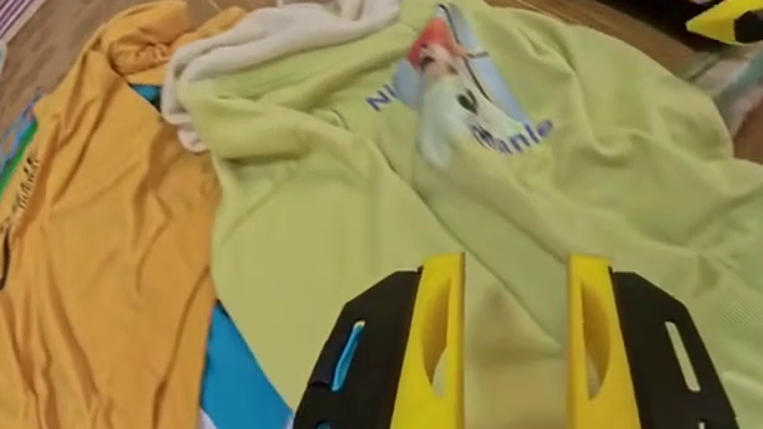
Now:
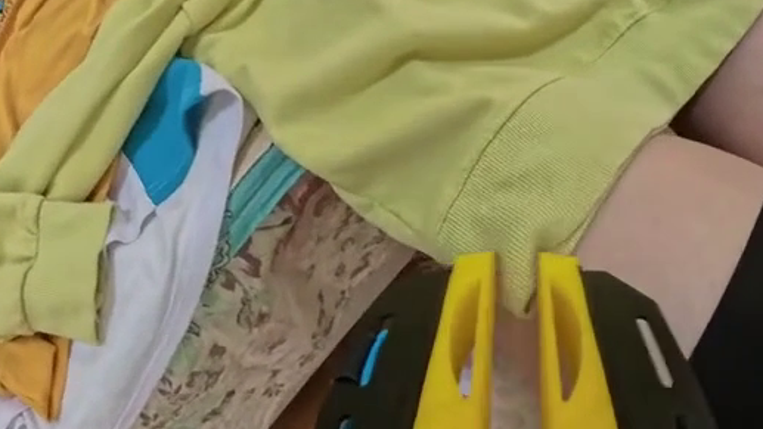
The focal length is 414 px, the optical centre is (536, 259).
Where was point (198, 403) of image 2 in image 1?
out of view
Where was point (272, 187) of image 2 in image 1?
out of view
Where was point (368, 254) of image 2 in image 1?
out of view
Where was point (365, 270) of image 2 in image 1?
out of view
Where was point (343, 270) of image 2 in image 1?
out of view
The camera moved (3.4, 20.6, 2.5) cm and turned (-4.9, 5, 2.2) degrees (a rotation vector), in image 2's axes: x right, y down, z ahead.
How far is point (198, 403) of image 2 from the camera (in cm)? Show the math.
Match in image 1: out of view, so can't triangulate
Depth by eye ≈ 31.3 cm
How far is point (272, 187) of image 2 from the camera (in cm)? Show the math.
Match in image 1: out of view, so can't triangulate
Depth by eye ≈ 26.2 cm
